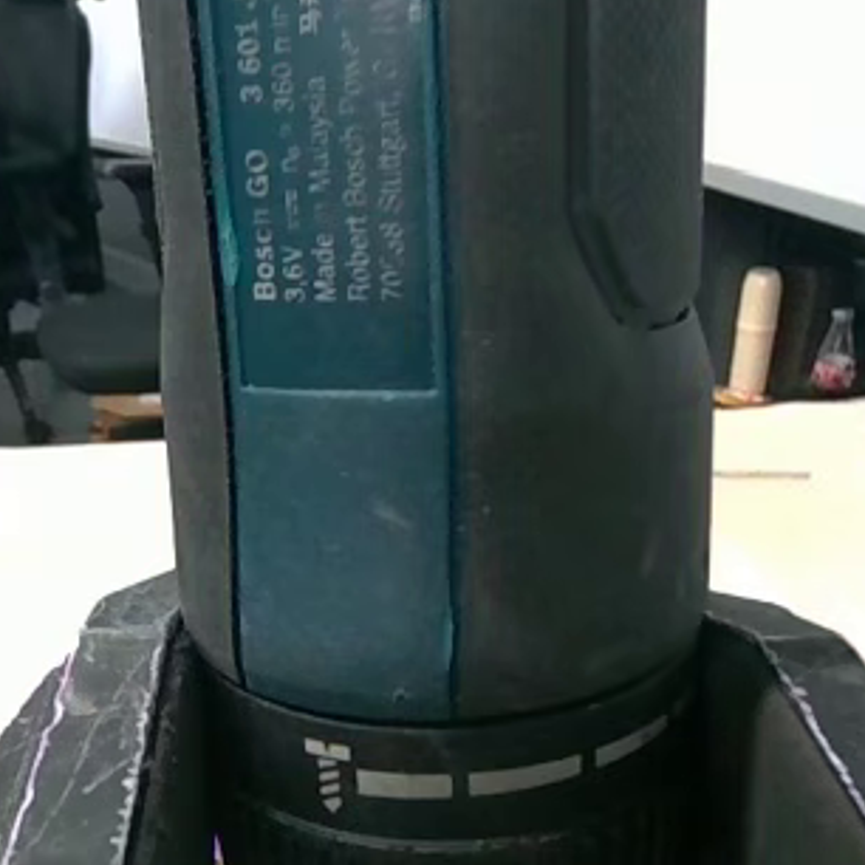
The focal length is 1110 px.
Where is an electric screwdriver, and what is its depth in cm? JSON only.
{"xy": [425, 24], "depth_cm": 6.0}
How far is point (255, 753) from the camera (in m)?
0.075
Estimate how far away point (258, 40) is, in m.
0.063
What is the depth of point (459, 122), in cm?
6.1
